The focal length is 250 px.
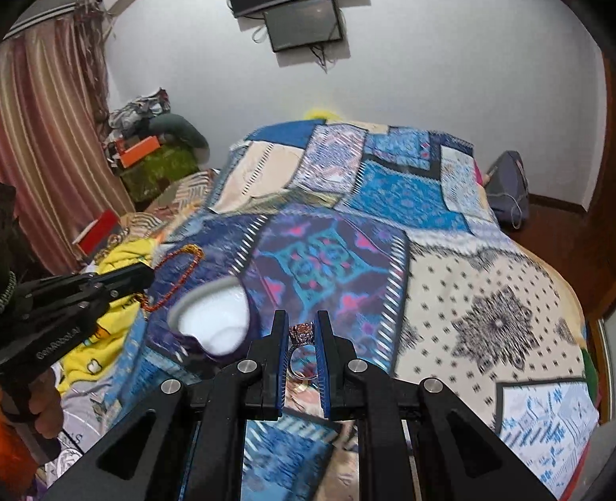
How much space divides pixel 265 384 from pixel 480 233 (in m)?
0.479

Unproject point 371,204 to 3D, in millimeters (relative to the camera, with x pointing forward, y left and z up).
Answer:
(499, -133, 97)

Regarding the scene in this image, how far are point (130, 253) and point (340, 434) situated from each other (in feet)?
2.003

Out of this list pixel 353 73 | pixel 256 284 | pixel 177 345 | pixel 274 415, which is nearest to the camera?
pixel 274 415

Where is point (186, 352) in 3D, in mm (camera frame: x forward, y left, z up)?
(233, 135, -113)

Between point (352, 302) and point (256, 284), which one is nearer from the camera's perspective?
point (352, 302)

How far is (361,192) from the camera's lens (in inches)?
21.88

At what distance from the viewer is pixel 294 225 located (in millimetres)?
346

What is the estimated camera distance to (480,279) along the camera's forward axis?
0.784 feet

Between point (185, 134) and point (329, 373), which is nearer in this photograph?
point (329, 373)

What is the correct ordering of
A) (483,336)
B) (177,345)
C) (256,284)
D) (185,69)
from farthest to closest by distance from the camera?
(185,69)
(256,284)
(177,345)
(483,336)

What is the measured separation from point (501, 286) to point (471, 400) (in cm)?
14.0

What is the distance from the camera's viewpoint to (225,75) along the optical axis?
4.030 ft

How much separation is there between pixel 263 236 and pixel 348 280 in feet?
0.458

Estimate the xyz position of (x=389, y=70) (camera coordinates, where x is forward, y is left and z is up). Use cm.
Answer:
(102.6, -45.5, 98.1)

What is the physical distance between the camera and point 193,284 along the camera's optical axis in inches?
12.29

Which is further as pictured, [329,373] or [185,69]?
[185,69]

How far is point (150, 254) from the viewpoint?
0.527 metres

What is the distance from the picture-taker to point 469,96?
3.147 feet

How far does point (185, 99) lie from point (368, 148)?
152.7 centimetres

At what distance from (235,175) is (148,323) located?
465 millimetres

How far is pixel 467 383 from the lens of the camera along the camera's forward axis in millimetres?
151

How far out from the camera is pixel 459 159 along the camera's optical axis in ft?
1.899
